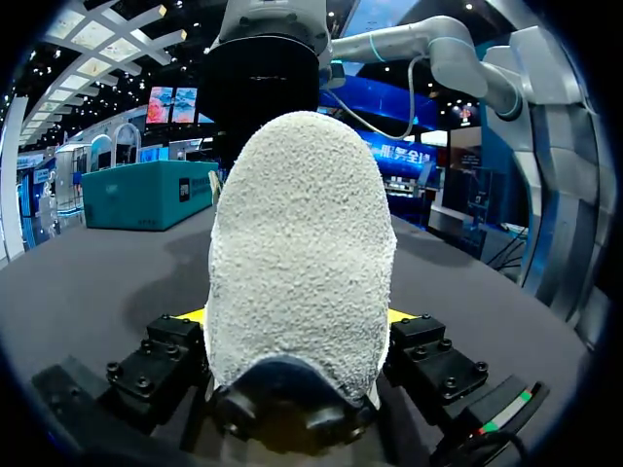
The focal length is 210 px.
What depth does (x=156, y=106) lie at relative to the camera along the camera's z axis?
346.9 centimetres

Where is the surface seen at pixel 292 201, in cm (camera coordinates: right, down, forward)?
(-0.4, -1.0, 6.2)

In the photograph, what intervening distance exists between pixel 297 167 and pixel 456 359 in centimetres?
8.7

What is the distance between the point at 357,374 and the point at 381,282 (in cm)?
3.2

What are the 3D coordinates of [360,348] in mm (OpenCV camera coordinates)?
(17, 36, 55)

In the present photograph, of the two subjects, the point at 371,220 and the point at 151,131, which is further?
the point at 151,131

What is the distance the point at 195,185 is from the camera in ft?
1.562

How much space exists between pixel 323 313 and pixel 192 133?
5451 millimetres

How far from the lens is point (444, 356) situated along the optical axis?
0.167ft

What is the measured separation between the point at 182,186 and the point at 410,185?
2771mm

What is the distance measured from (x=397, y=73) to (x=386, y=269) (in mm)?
4734

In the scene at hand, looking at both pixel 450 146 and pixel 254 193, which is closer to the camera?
pixel 254 193

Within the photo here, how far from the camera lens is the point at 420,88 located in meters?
2.905

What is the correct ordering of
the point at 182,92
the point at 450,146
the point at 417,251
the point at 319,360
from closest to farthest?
the point at 319,360 < the point at 417,251 < the point at 450,146 < the point at 182,92

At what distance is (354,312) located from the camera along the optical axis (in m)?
0.057

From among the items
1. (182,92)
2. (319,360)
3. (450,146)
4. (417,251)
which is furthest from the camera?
(182,92)

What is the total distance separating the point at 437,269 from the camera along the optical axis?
256 mm

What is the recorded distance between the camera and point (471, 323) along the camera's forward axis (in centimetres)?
13.5

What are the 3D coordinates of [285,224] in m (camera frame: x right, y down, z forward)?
(-0.006, -0.003, 0.061)

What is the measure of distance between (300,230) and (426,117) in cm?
381.3

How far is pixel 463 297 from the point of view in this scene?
0.181 meters

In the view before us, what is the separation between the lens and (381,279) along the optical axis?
0.060 m

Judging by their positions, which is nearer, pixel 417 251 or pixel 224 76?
pixel 224 76
